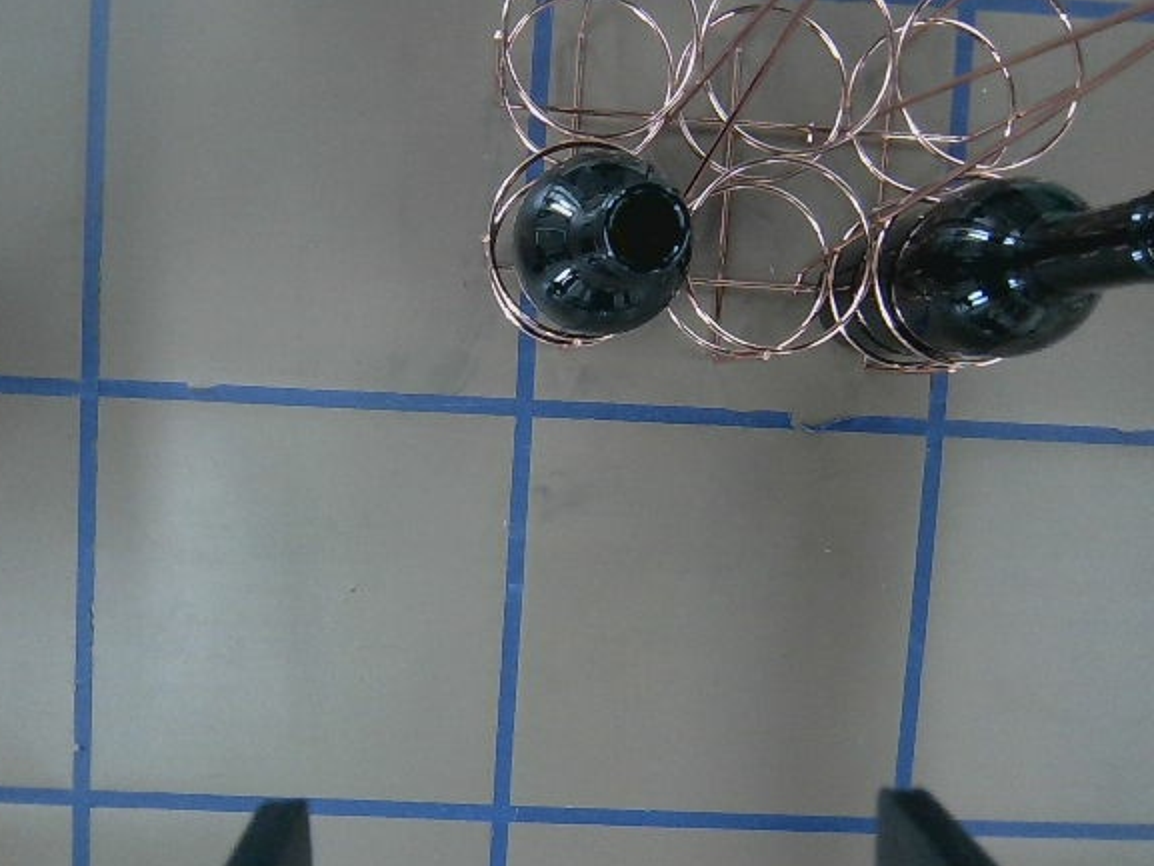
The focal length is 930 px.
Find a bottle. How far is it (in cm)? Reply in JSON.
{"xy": [601, 227], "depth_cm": 27.8}
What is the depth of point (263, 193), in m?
0.52
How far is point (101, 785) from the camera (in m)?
0.54
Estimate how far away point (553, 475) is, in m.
0.53
